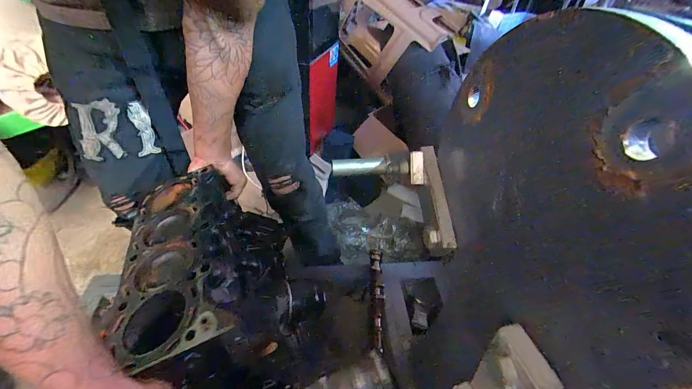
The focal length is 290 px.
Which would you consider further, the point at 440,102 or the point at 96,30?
the point at 440,102

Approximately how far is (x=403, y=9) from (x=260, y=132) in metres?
0.971

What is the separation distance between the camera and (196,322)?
1.007 ft

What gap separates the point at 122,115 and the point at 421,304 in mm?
755

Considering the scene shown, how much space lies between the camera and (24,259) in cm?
19.6

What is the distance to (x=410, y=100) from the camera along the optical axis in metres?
1.167

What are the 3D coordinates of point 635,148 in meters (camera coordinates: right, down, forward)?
(0.101, -0.016, 0.102)

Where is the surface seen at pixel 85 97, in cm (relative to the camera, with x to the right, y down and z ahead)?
(-37.6, -14.1, 42.2)

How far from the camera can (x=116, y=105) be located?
1.438 feet

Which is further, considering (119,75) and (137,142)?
(137,142)

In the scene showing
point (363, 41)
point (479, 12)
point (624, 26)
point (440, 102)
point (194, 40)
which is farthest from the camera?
point (479, 12)

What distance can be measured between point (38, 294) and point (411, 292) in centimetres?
75.1

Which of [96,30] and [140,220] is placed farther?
[140,220]

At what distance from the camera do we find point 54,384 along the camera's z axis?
21.3 cm

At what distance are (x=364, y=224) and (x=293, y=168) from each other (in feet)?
1.800

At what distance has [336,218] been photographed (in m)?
1.067

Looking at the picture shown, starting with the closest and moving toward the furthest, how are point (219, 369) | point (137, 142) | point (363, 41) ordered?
1. point (219, 369)
2. point (137, 142)
3. point (363, 41)

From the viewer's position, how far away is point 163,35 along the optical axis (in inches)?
16.28

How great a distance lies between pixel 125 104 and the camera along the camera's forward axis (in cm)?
44.4

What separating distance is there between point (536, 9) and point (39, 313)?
8.291ft

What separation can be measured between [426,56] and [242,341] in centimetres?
110.6

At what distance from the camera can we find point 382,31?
4.679ft

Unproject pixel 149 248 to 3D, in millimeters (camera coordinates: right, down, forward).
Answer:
(-272, 75, 405)
